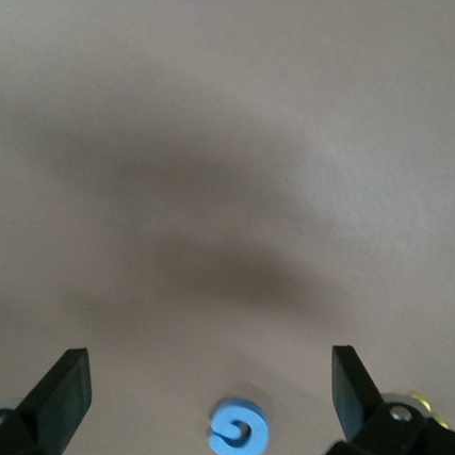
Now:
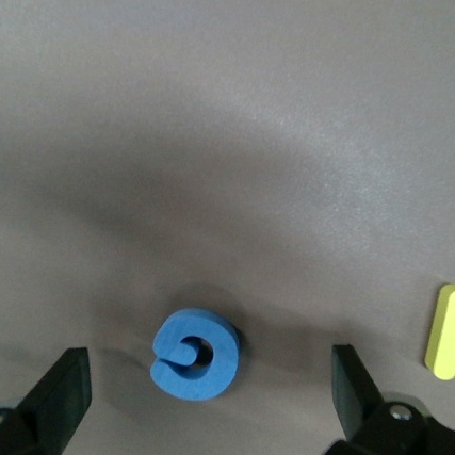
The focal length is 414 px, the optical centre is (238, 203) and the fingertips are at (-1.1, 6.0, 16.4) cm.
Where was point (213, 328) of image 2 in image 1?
[251, 415]
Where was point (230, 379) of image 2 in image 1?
[262, 450]
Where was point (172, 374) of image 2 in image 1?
[223, 444]
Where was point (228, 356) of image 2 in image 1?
[262, 435]
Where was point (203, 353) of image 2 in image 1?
[244, 432]
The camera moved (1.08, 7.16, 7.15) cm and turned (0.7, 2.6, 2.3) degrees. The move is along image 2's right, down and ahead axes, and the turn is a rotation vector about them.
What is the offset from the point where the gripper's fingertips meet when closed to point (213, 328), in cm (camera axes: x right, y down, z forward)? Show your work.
Same point in image 1: (251, 415)
Lens distortion: small
With the camera's turn undone = (251, 415) rotated by (-0.7, -2.6, -2.3) degrees = (241, 421)
Disparity in y = 421 − 328 = 93 px
Pixels from centre = 421 − 203 = 218 px
Depth = (focal length × move down − pixels from centre × move ahead) / disparity = (414 × 7.16 − 218 × 7.15) / 93 = (2964.24 − 1558.7) / 93 = 1405.54 / 93 = 15.1 cm
Right of the camera = (x − centre x) × depth / focal length = (213 − 238) × 15.1 / 414 = -0.9 cm
Down from the camera = (y − centre y) × depth / focal length = (328 − 203) × 15.1 / 414 = 4.6 cm
From the fingertips = (right, down, depth) − fingertips = (-0.9, 4.6, 15.1) − (-1.1, 6.0, 16.4) = (0.2, -1.4, -1.3) cm
Would the fingertips close on that exact spot? maybe
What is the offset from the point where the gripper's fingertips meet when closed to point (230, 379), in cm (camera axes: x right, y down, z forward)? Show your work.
Same point in image 1: (262, 450)
Lens distortion: small
With the camera's turn undone = (262, 450) rotated by (-0.7, -2.6, -2.3) degrees = (253, 456)
Disparity in y = 456 − 379 = 77 px
Pixels from centre = 456 − 203 = 253 px
Depth = (focal length × move down − pixels from centre × move ahead) / disparity = (414 × 7.16 − 253 × 7.15) / 77 = (2964.24 − 1808.95) / 77 = 1155.29 / 77 = 15.0 cm
Right of the camera = (x − centre x) × depth / focal length = (230 − 238) × 15.0 / 414 = -0.3 cm
Down from the camera = (y − centre y) × depth / focal length = (379 − 203) × 15.0 / 414 = 6.4 cm
From the fingertips = (right, down, depth) − fingertips = (-0.3, 6.4, 15.0) − (-1.1, 6.0, 16.4) = (0.8, 0.4, -1.4) cm
Would the fingertips close on that exact spot? yes
